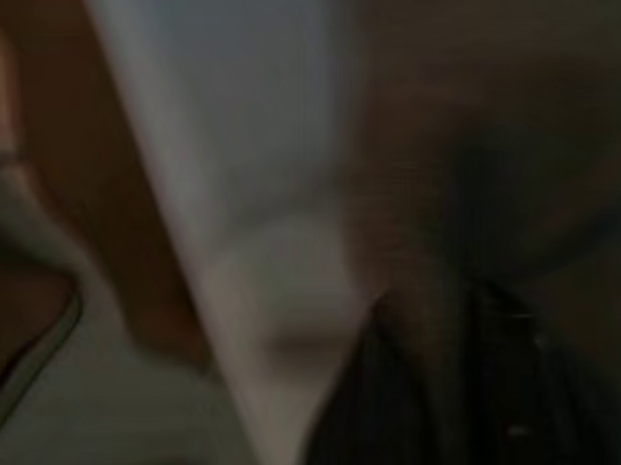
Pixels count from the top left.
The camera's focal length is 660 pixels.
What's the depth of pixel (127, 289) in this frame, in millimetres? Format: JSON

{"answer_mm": 588}

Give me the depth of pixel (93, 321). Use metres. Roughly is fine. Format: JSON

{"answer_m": 0.76}

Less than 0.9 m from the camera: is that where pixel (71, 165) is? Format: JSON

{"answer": true}

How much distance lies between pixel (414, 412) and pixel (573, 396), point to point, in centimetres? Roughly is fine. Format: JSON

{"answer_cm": 2}

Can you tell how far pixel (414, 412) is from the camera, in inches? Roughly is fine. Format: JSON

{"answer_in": 3}

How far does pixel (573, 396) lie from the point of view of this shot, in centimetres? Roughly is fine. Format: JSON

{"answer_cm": 7}

